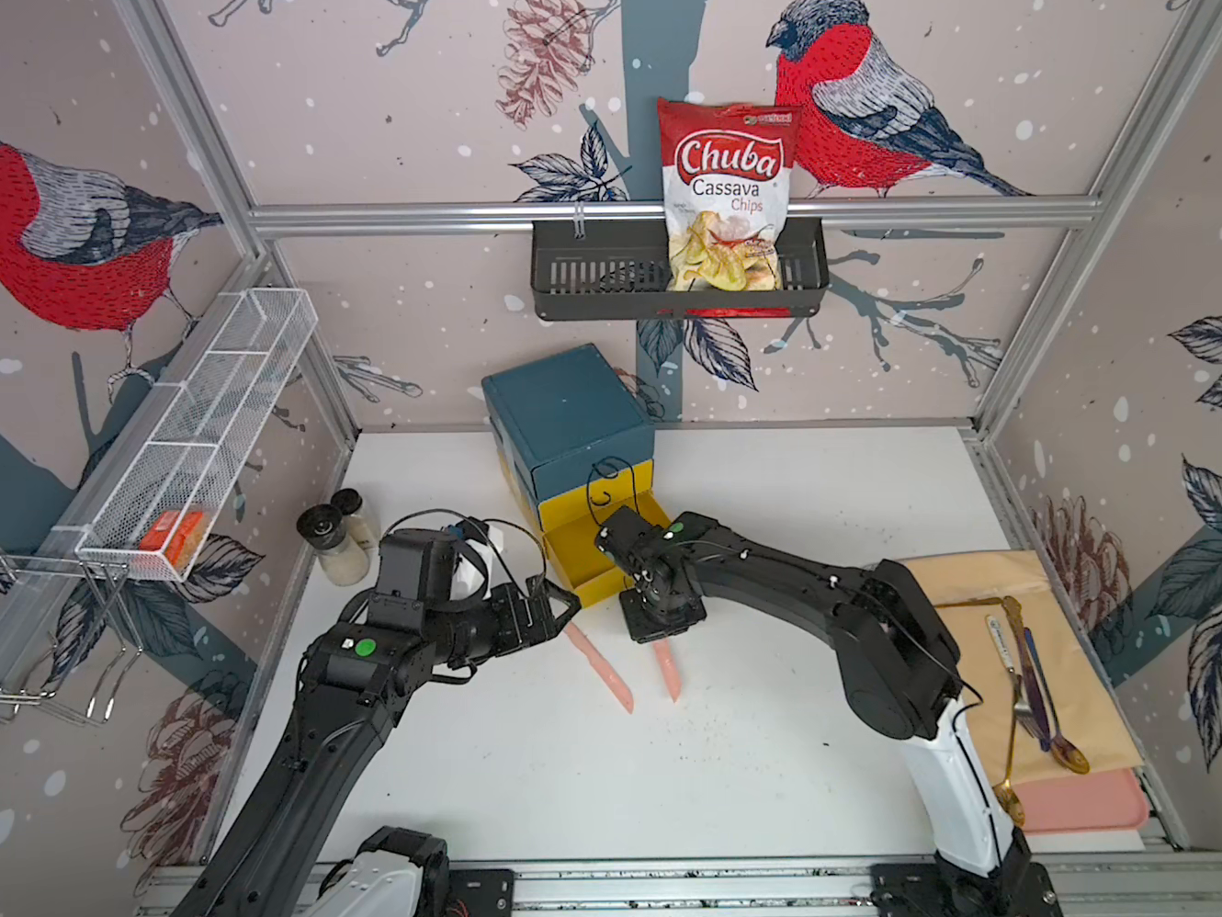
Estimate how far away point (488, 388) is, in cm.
98.4
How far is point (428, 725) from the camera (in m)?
0.92
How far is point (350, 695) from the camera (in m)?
0.49
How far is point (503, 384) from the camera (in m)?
0.99
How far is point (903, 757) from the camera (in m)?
0.61
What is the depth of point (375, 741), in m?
0.50
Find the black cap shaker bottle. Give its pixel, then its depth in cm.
(322, 526), 94.9 cm
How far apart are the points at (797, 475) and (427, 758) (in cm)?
72.1
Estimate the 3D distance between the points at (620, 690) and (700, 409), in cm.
56.6
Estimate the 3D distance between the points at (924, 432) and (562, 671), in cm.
78.2
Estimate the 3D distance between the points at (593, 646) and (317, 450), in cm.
63.2
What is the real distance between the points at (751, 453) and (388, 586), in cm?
79.5
